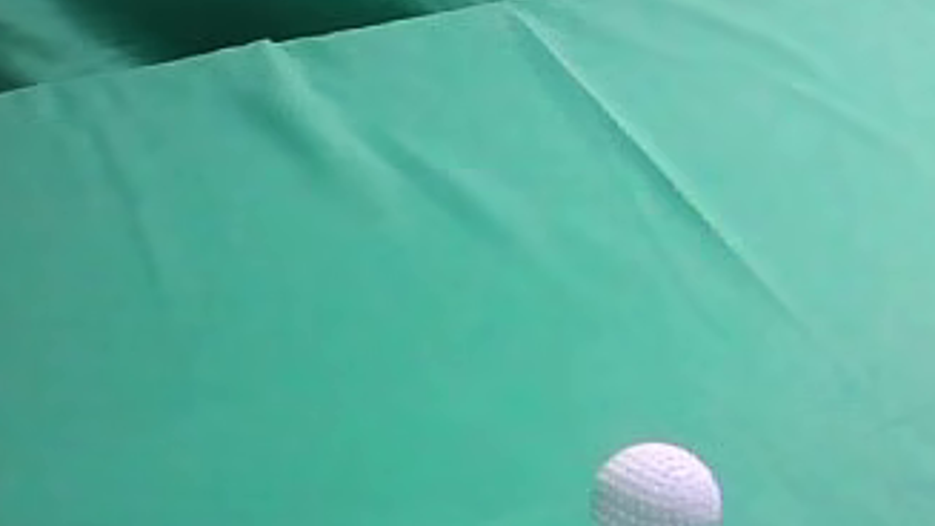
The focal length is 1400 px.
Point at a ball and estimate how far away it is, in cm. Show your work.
Position in the image: (656, 504)
Edges: (593, 508), (719, 508)
Span in pixels = 719 − 593 = 126 px
Physical span ≈ 3.7 cm
Distance from the camera = focal length × physical span / span in pixels = 1400 × 3.7 / 126 = 41.1 cm
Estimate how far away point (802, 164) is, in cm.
62.2
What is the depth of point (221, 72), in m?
0.701
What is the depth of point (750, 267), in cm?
56.4
